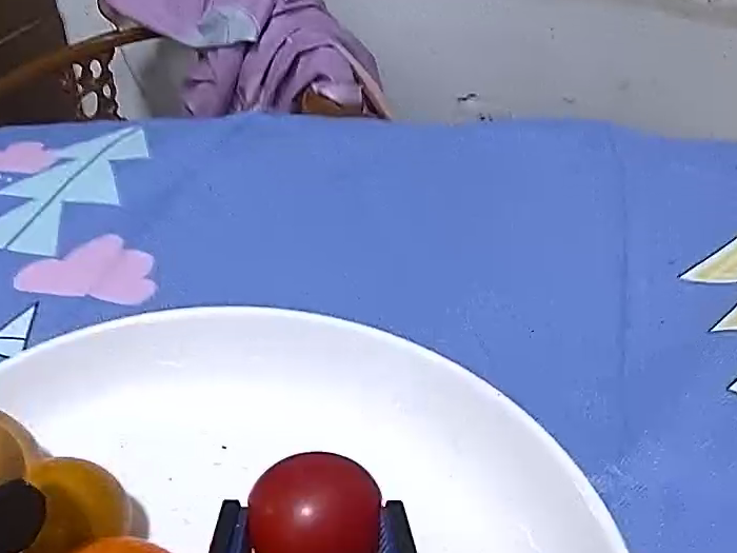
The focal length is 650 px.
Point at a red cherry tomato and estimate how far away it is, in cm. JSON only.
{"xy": [313, 511], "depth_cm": 11.6}
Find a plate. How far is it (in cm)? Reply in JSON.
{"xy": [184, 401], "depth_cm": 23.5}
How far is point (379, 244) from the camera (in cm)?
31.5
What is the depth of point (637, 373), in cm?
24.5
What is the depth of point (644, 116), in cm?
104.9
